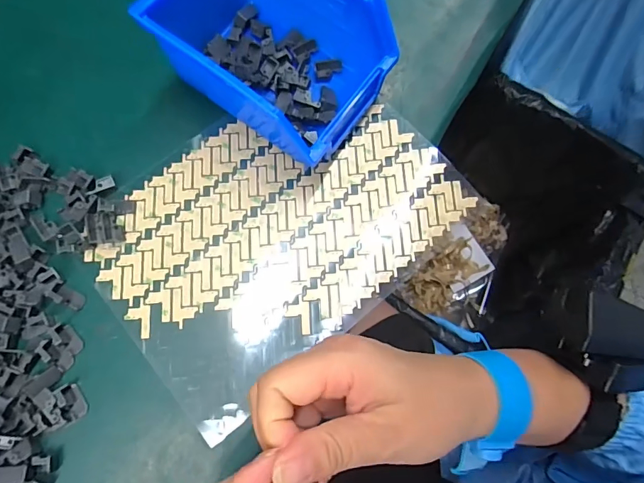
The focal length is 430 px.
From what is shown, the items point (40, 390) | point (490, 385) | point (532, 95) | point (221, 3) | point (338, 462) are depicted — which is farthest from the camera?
point (532, 95)

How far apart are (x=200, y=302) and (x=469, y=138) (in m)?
0.455

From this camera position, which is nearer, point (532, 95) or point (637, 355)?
point (637, 355)

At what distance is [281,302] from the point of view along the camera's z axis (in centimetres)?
29.6

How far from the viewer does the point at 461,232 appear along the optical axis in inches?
27.88

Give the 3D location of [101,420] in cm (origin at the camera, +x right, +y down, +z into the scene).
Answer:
(-14.3, 11.6, 27.7)

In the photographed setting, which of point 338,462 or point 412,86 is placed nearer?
point 338,462

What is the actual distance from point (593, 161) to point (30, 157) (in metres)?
0.583

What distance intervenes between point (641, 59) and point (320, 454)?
510 mm

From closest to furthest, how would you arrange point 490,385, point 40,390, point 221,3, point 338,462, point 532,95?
point 338,462 < point 490,385 < point 40,390 < point 221,3 < point 532,95

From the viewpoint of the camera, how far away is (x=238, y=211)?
0.310 m

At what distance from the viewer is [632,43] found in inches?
17.25

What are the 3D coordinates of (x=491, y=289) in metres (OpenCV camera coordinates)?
(0.265, 0.075, 0.666)

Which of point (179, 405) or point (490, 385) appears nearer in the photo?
point (490, 385)

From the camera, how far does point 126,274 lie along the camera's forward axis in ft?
0.976

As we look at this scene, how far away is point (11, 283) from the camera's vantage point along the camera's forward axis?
0.938 feet

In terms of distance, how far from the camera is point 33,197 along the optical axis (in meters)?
0.297

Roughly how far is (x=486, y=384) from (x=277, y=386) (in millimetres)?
102

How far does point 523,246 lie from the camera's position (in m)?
0.638

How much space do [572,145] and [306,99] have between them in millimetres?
386

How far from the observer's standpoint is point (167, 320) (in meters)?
0.292

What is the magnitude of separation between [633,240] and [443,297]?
0.258 meters

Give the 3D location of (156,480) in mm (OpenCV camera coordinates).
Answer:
(-105, 152, 271)
